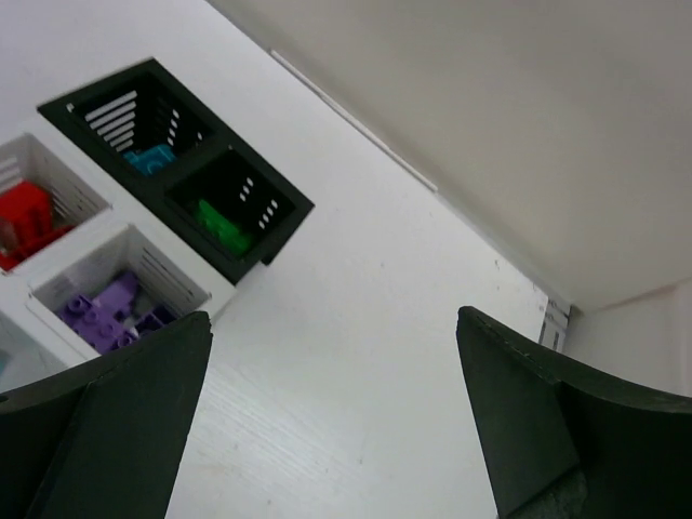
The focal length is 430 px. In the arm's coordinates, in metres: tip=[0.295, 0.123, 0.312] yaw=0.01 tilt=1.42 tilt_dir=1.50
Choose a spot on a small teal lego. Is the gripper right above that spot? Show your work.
Small teal lego: pixel (149, 161)
Where the gripper would land: (194, 433)
Offset right in the picture: about -0.086 m
Offset up in the picture: about 0.202 m
Picture right, in the arm's axes = (cos(yaw), sin(yaw)) = (cos(0.01), sin(0.01)) = (1.000, 0.010)
Picture up, in the arm's axes = (-sin(yaw), cos(yaw)) = (-0.010, 1.000)
Move = offset right * picture right + offset up * picture up = -0.086 * (1.000, 0.010) + 0.202 * (-0.010, 1.000) = (-0.088, 0.201) m
Target = tip + move = (0.295, 0.123) + (-0.088, 0.201) = (0.207, 0.324) m
Length of the move = sqrt((-0.088)^2 + 0.201^2) = 0.219 m
Lined up (within 0.02 m)? 0.219 >= 0.02, so no
